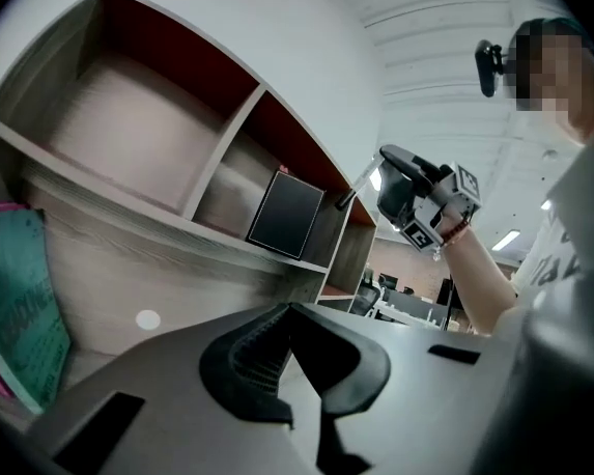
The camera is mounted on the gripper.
<question>Estimate depth: pixel (402, 301).
(1) 0.318 m (2) 0.609 m (3) 2.225 m (4) 1.164 m</question>
<answer>(3)</answer>
<question>From the camera, how far is pixel (168, 255)?
(1) 0.463 m (2) 0.230 m</question>
<answer>(2)</answer>
<question>depth from camera for pixel (405, 159)
(1) 0.111 m (2) 0.395 m (3) 0.747 m (4) 0.209 m</question>
<answer>(4)</answer>
<question>Depth reading at pixel (162, 281)?
(1) 0.157 m (2) 0.486 m (3) 0.333 m (4) 0.229 m</question>
<answer>(4)</answer>
<question>Distance from pixel (405, 159) to pixel (168, 255)?
(1) 0.805 m (2) 0.437 m</question>
<answer>(2)</answer>
<question>Which one is deeper in the image, pixel (187, 120) or pixel (365, 124)?
(1) pixel (365, 124) (2) pixel (187, 120)</question>
<answer>(1)</answer>
<question>quick q: pixel (220, 184) under 0.66 m from the cam?
(1) Yes (2) No</question>
<answer>(1)</answer>
